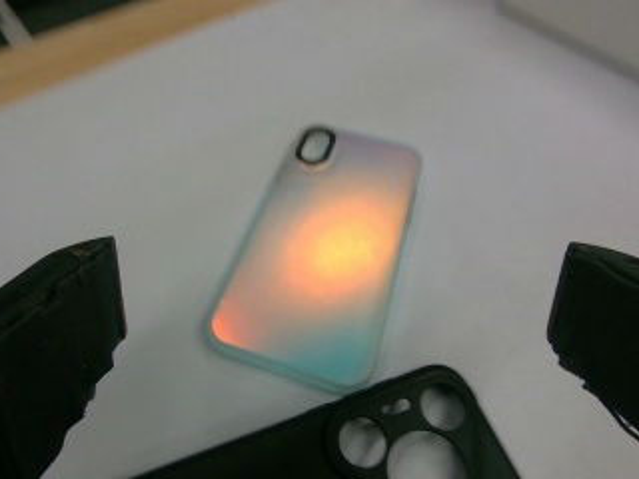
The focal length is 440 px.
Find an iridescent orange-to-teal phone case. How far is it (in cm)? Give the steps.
Location: (322, 260)
Opposite edges: (249, 236), (394, 275)
Apparent span = √((394 − 249)² + (275 − 236)²) = 150 px
Physical span ≈ 7.5 cm
Depth = focal length × physical span / apparent span = 440 × 7.5 / 150 = 22.0 cm
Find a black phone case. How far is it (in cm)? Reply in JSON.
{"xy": [372, 440], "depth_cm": 16.5}
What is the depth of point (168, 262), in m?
0.214
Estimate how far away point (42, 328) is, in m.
0.064
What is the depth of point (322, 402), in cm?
17.9
